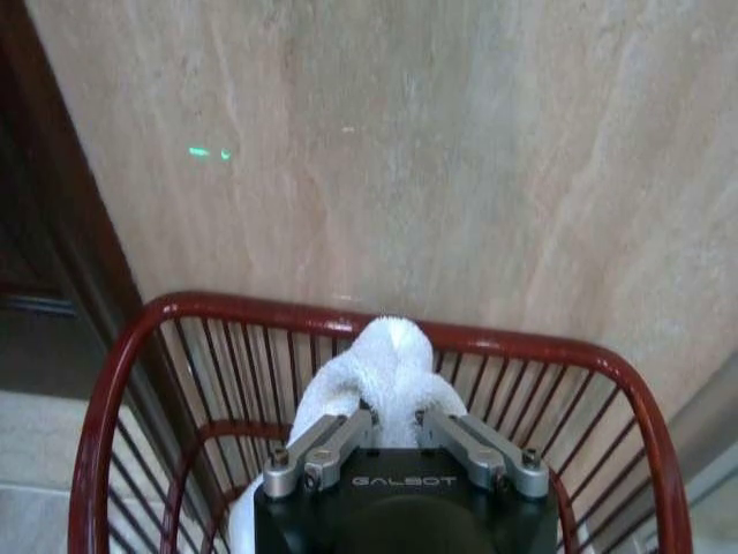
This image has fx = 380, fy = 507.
### What distance separates the spot at x=250, y=311 from the camera, in millimeters? Roughly is fine.
280

### The spot at x=352, y=326 is how far from the camera, in millimeters? Roughly is fine.
284

### Measure the spot at x=250, y=311 to the spot at x=352, y=326, straight line. Answer in millimeters. Roughly is fine.
76

